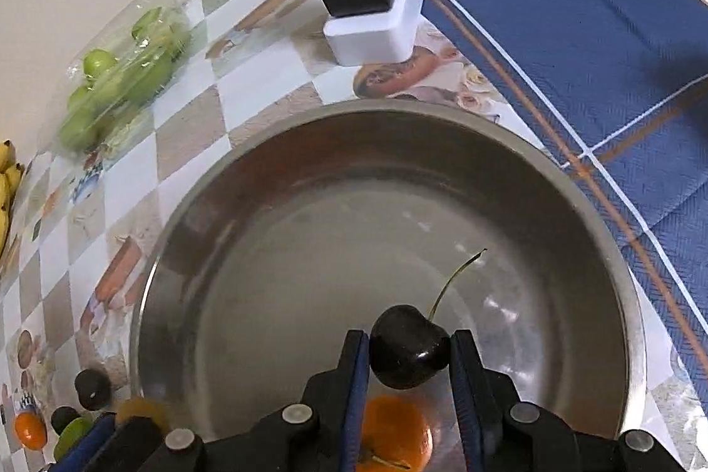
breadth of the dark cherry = 2.6cm
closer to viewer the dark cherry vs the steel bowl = the dark cherry
